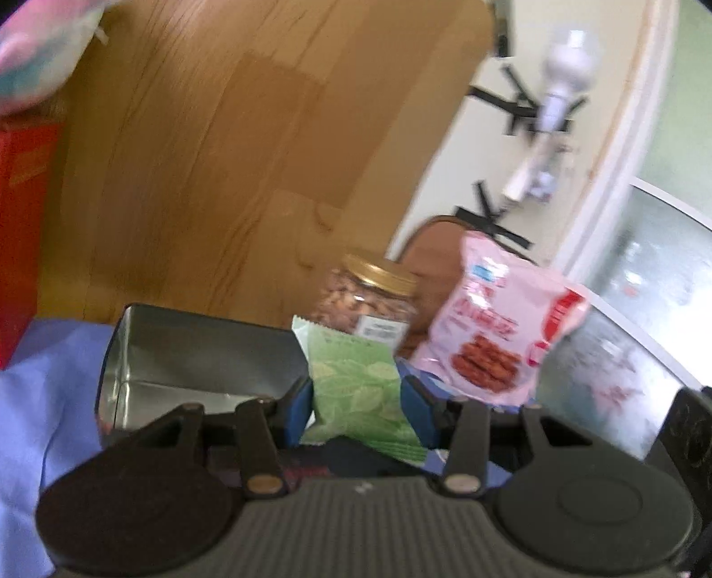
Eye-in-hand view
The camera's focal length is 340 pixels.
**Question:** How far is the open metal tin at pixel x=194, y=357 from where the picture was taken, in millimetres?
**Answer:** 237

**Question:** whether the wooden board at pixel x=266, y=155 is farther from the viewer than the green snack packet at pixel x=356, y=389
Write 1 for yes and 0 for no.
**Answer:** 1

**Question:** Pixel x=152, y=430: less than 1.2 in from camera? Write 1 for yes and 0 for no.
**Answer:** 0

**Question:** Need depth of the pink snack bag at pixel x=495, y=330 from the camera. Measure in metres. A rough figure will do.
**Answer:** 0.44

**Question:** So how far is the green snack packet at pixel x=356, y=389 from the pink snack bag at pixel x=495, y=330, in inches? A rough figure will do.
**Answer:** 14

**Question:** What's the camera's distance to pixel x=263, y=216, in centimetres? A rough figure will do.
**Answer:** 34

